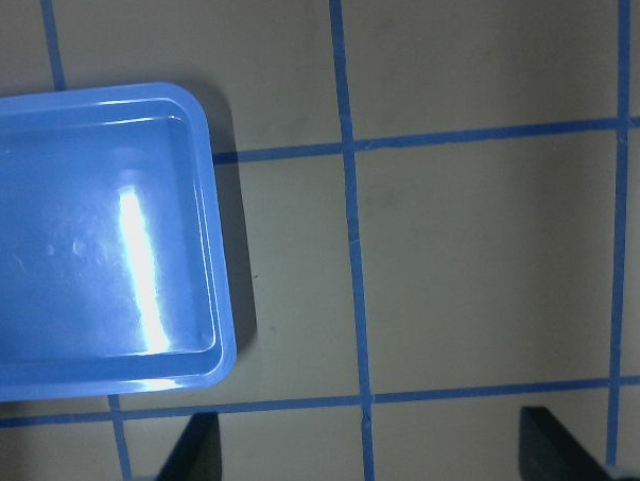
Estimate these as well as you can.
Find the distance between the point at (525, 221) and the camera. Give it in cm. Roughly is fine. Answer in a sentence. Answer: The distance between the camera and the point at (525, 221) comes out to 44 cm.
Find the depth of the point at (191, 347). Give it in cm. Roughly is fine. Answer in a sentence. Answer: The range from the camera to the point at (191, 347) is 47 cm.
Guess how far the point at (96, 415) is from the lens. Give it in cm. Roughly is fine. Answer in a sentence. Answer: In this image, the depth of the point at (96, 415) is roughly 49 cm.
Checking: how far is the point at (207, 310) from my camera right now? Give it in cm. Roughly is fine. Answer in a sentence. Answer: The camera is separated from the point at (207, 310) by 46 cm.
